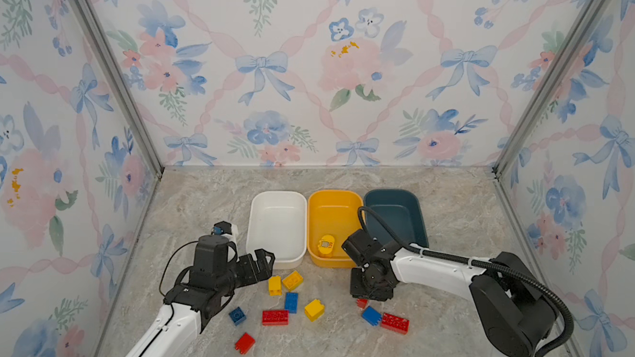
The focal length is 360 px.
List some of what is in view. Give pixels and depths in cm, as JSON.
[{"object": "red long brick", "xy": [393, 322], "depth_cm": 88.5}, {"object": "red small brick", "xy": [245, 342], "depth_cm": 86.2}, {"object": "blue brick", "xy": [371, 315], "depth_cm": 90.3}, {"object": "blue small brick", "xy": [237, 316], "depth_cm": 88.5}, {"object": "yellow brick", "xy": [315, 310], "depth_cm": 89.2}, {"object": "red long brick", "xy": [269, 317], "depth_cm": 88.7}]
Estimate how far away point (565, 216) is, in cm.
96.0
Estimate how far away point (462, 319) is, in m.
0.905
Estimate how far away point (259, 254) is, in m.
0.773
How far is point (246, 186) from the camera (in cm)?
118.4
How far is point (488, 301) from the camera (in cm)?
49.1
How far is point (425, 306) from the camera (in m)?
0.925
